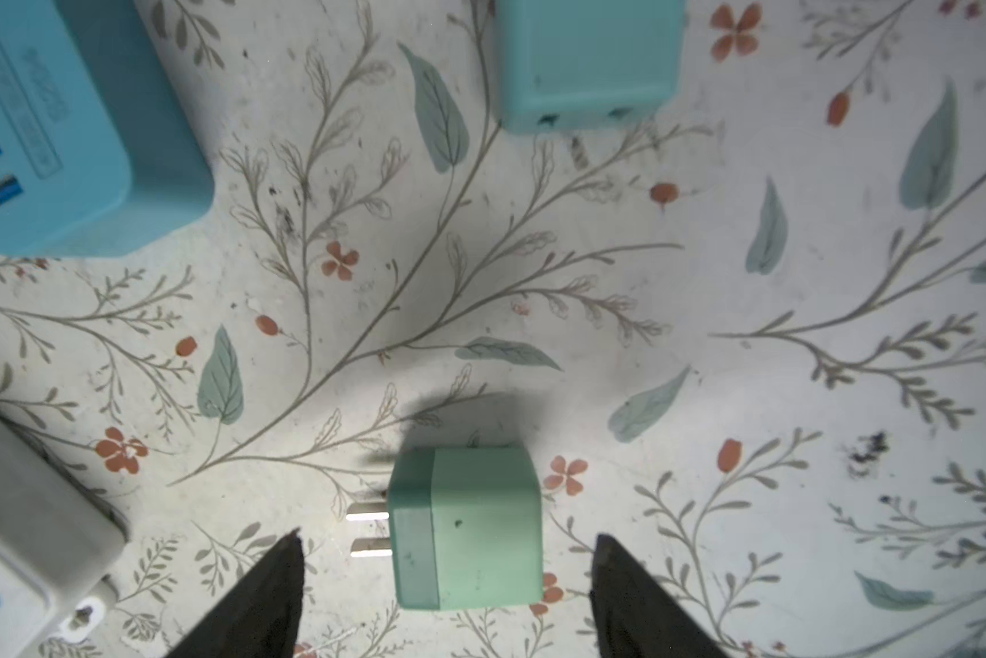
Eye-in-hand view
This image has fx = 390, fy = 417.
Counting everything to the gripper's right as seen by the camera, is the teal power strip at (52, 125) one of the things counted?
no

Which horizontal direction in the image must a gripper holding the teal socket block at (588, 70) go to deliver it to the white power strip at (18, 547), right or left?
left

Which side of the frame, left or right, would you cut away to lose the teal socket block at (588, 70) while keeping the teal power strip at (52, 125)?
right

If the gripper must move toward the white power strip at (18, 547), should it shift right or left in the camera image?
left

